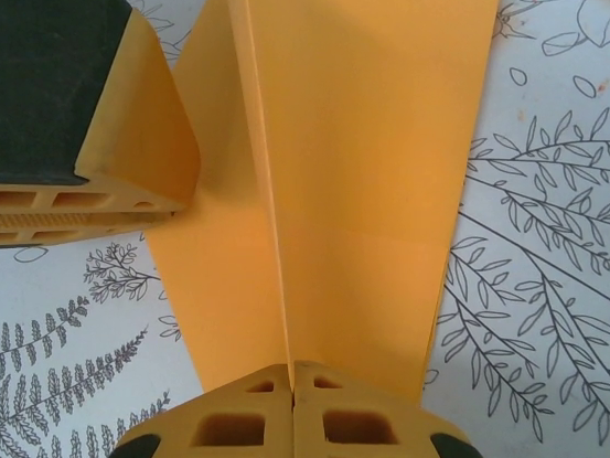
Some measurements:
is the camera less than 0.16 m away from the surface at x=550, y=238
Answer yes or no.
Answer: Yes
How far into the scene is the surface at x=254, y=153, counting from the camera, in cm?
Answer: About 12.4 cm.
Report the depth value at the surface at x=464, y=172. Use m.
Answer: Close to 0.110 m.
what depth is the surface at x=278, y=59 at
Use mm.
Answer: Depth: 128 mm.
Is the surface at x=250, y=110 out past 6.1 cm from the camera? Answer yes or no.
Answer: Yes
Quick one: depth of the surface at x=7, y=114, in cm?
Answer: It's about 6.2 cm away.
